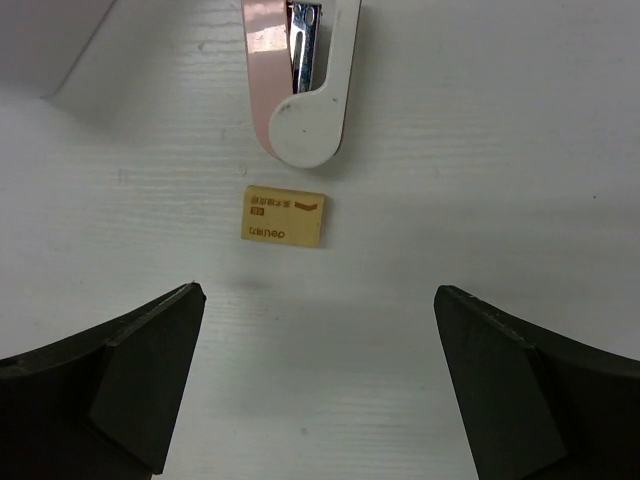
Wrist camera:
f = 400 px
### What distance separates the surface at (249, 405) from the camera? No need to be exact. Reply in plain English.
The depth of the surface at (249, 405) is 19 cm.

### What distance separates the surface at (481, 185) from the camera? No need to be exact. Reply in plain English.
The depth of the surface at (481, 185) is 16 cm.

### What distance separates the surface at (607, 189) from the camera? No need to be exact. Reply in plain English.
The depth of the surface at (607, 189) is 16 cm.

### What distance separates the surface at (383, 113) from the camera? No need to be exact. Reply in plain English.
The depth of the surface at (383, 113) is 16 cm.

